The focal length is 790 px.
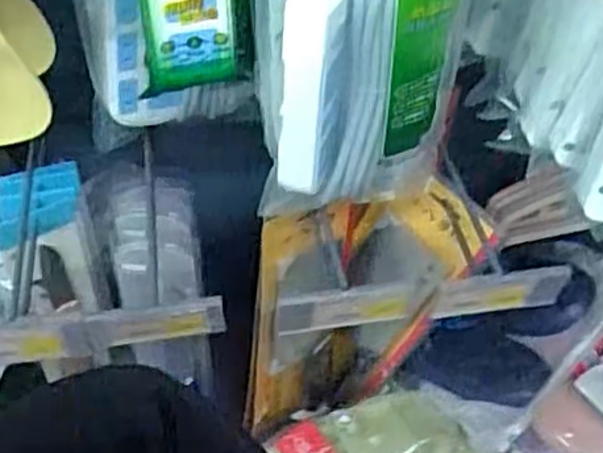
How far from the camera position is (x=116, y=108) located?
25.56 inches

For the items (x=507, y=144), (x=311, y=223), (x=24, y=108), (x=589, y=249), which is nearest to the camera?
(x=24, y=108)

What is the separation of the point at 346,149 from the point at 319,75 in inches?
2.55

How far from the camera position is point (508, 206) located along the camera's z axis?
2.853ft

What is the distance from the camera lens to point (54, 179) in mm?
694

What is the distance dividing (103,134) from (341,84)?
0.800ft

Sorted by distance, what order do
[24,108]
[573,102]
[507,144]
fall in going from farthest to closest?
[507,144], [573,102], [24,108]

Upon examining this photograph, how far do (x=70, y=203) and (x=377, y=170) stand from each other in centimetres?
28.0

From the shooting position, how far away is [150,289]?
71.6cm

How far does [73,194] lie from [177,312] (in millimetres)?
192

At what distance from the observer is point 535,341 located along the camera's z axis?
2.847 feet

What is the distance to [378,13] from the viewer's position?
0.513 meters

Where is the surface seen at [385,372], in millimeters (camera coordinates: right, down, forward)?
(89, 155, 875)

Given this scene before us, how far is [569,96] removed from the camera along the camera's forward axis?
1.874ft

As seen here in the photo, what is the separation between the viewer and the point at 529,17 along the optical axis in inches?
24.10

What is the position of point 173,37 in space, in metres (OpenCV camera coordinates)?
(-0.086, -0.127, 0.520)

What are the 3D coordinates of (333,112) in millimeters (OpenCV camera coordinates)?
(23, -81, 560)

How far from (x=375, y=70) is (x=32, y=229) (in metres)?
0.345

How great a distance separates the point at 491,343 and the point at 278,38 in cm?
47.2

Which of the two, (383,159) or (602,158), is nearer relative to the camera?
(602,158)

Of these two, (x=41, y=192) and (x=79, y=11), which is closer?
(x=79, y=11)

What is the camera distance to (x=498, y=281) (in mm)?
604

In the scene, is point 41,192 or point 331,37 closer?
point 331,37
